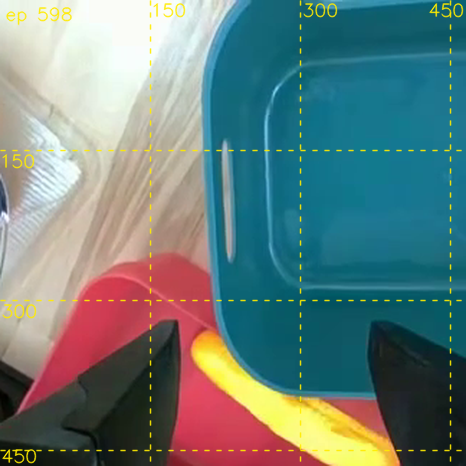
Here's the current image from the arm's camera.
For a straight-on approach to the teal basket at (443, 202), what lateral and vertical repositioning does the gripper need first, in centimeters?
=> 9.5 centimeters right; 0.5 centimeters up
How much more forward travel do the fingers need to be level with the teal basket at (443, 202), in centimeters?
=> 13.2 centimeters
